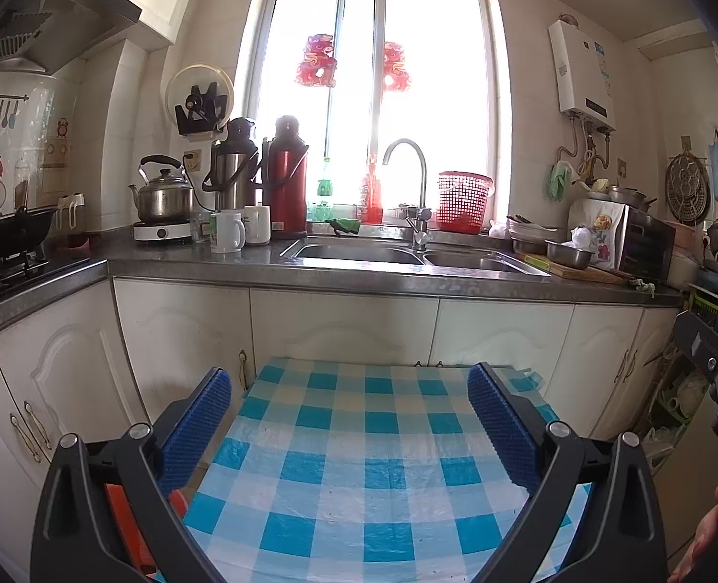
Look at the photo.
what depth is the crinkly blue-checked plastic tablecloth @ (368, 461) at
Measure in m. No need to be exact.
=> From where the picture was taken, the crinkly blue-checked plastic tablecloth @ (368, 461) is about 0.37 m away.
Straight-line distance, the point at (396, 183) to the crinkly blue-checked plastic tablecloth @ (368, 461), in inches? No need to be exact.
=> A string stretched from the point at (396, 183) to the crinkly blue-checked plastic tablecloth @ (368, 461) would measure 40 in.
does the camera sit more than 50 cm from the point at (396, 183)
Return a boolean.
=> True
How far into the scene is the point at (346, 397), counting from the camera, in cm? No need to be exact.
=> The distance from the camera to the point at (346, 397) is 52 cm.
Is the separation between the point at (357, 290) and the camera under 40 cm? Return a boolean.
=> False
